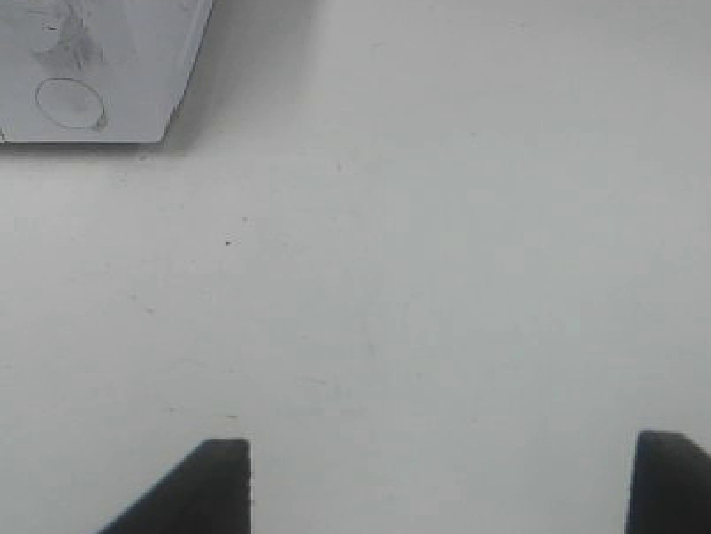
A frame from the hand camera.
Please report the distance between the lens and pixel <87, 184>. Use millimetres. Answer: 539 millimetres.
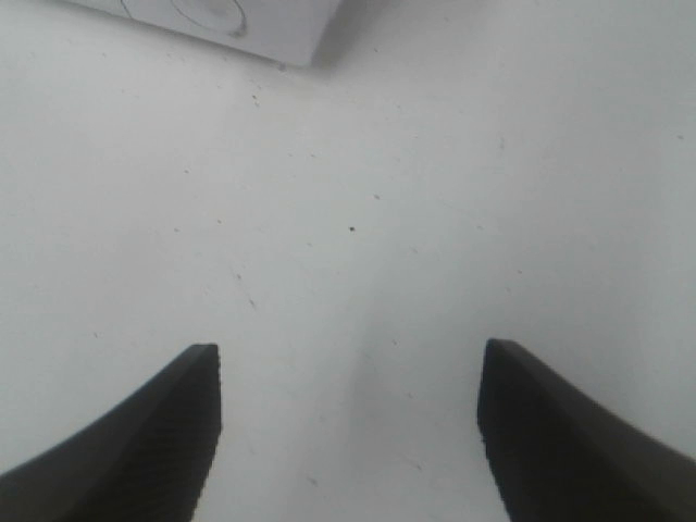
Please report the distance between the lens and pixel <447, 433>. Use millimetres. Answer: 235 millimetres.
